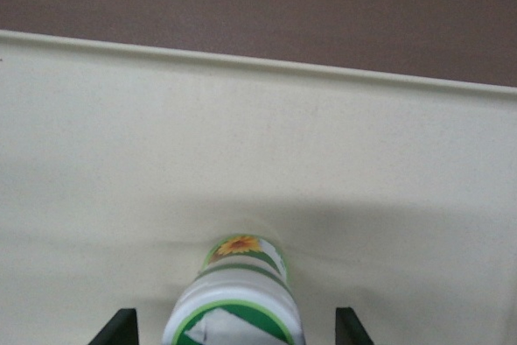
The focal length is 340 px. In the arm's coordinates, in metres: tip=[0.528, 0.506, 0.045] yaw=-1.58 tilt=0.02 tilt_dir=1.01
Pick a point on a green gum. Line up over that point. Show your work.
Green gum: at (235, 340)
Where the gripper would land: (238, 310)
Gap right in the picture ~ 0.002 m
Gap up in the picture ~ 0.006 m, after correcting for the viewing angle (in raw pixels, the point is below the landing spot)
Picture right, in the arm's axes = (cos(yaw), sin(yaw)) = (cos(-1.58), sin(-1.58)) = (-0.009, -1.000)
Picture up, in the arm's axes = (-sin(yaw), cos(yaw)) = (1.000, -0.009)
Move = gap right * picture right + gap up * picture up = 0.002 * (-0.009, -1.000) + 0.006 * (1.000, -0.009) = (0.006, -0.002) m
Target = tip + move = (0.528, 0.506) + (0.006, -0.002) = (0.534, 0.504) m
Length of the move = sqrt(0.006**2 + (-0.002)**2) = 0.006 m
Lined up before the move (within 0.02 m)? 0.006 < 0.02, so yes
